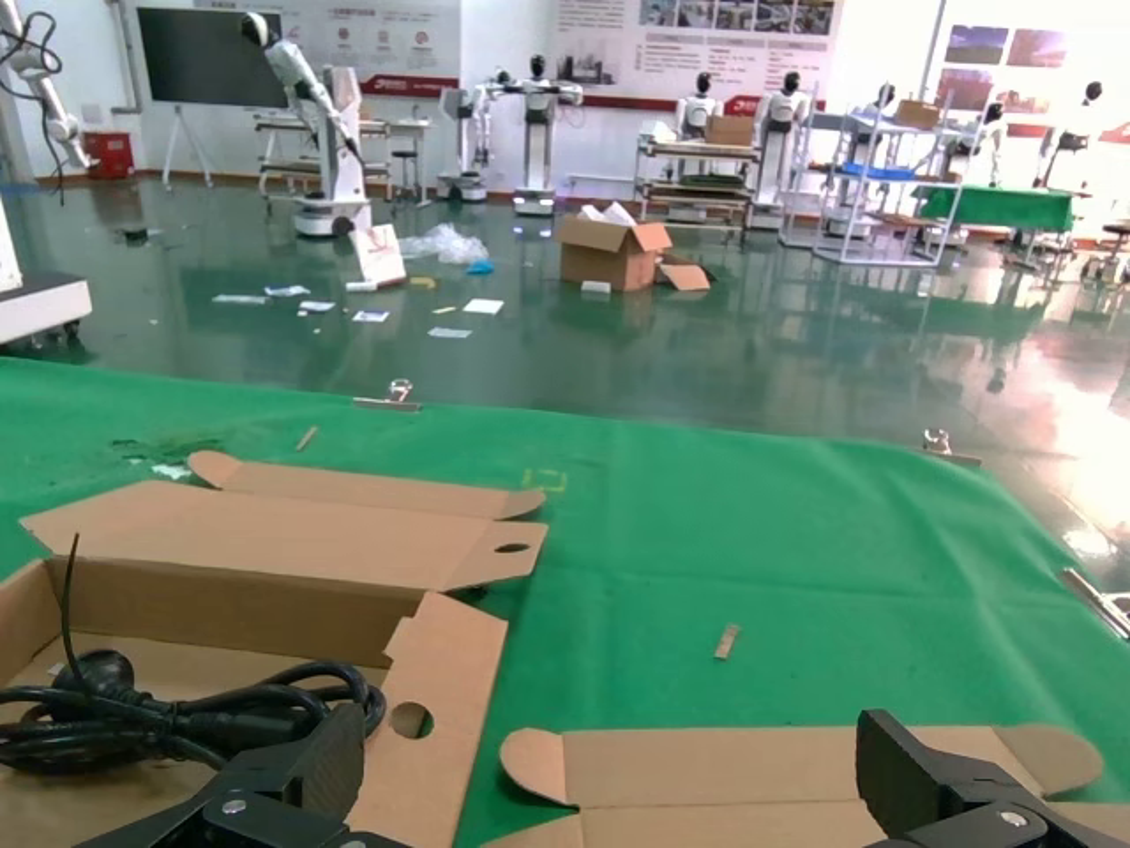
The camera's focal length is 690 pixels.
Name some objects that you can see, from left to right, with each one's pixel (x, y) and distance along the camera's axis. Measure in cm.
- black power cable: [92, 718], 32.0 cm
- red box: [112, 156], 524.7 cm
- open brown cardboard box: [274, 569], 39.9 cm
- metal binder clip: [398, 393], 78.3 cm
- clear plastic bag: [444, 241], 465.6 cm
- open brown cardboard box: [620, 257], 391.6 cm
- green covered table: [682, 576], 50.6 cm
- open brown cardboard box: [731, 131], 541.2 cm
- open brown cardboard box: [790, 787], 34.5 cm
- green covered table: [1017, 209], 478.4 cm

